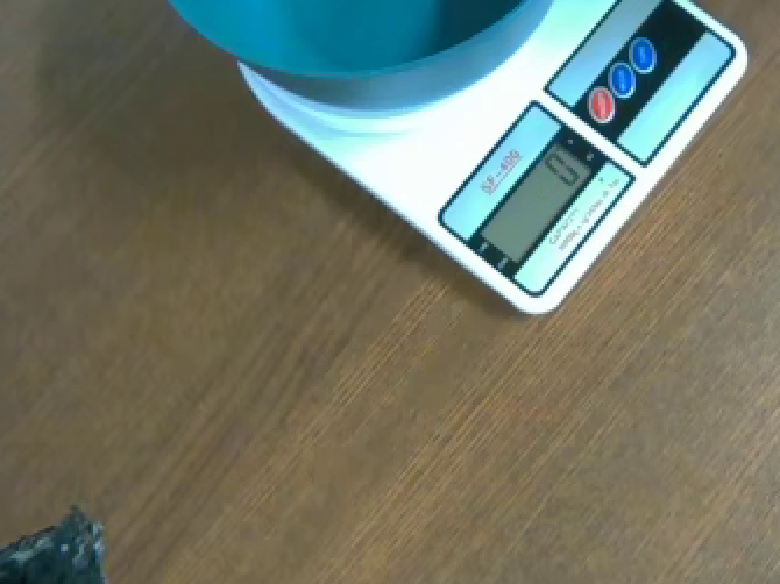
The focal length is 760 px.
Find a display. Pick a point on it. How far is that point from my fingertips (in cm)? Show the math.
Where the fingertips would meet: at (457, 575), depth ≈ 9.5 cm
Display: at (559, 175), depth ≈ 32.2 cm
Forward = object depth − fingertip depth = 32.2 − 9.5 = 22.7 cm
Right of the fingertips ≈ 4.1 cm
Down from the fingertips ≈ -9.0 cm
Total distance = √(forward² + right² + down²) = √(22.7² + 4.1² + (-9.0)²) = 24.8 cm
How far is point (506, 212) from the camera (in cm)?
32.0
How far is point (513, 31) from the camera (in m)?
0.266
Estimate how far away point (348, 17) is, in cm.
32.5
